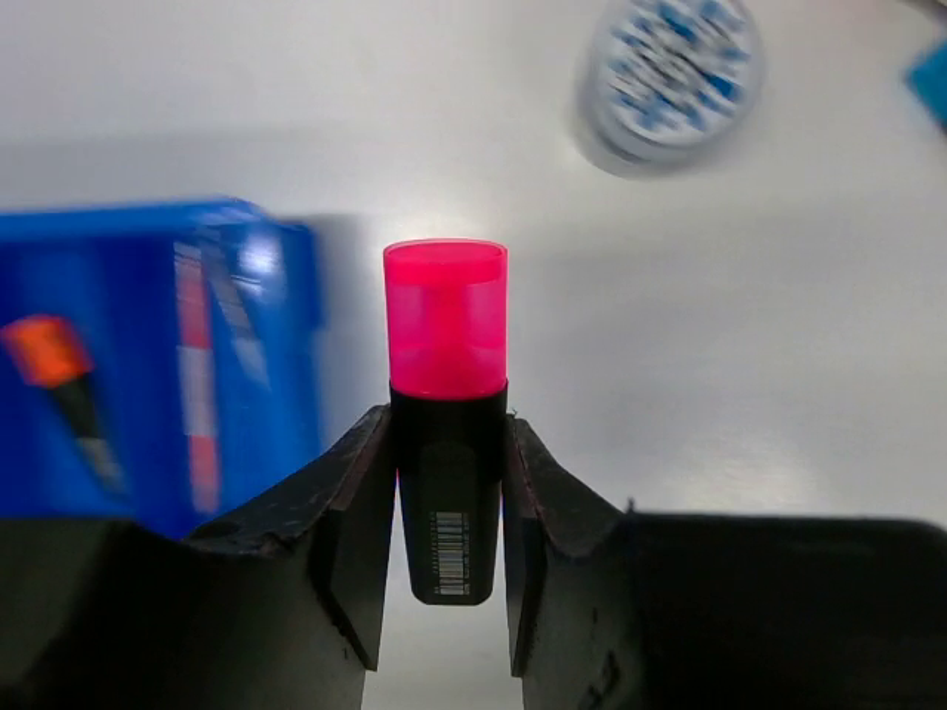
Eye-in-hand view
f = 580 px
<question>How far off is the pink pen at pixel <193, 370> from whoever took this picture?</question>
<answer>That's 31.2 centimetres.</answer>
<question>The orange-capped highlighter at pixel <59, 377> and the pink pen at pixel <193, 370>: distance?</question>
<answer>It's about 6.0 centimetres.</answer>
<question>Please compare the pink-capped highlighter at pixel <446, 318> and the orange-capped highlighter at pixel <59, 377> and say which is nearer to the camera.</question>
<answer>That's the pink-capped highlighter.</answer>
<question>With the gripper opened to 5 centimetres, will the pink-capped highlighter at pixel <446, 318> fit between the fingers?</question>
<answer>yes</answer>
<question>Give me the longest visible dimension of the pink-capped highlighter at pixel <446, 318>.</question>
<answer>Somewhere around 9.1 centimetres.</answer>
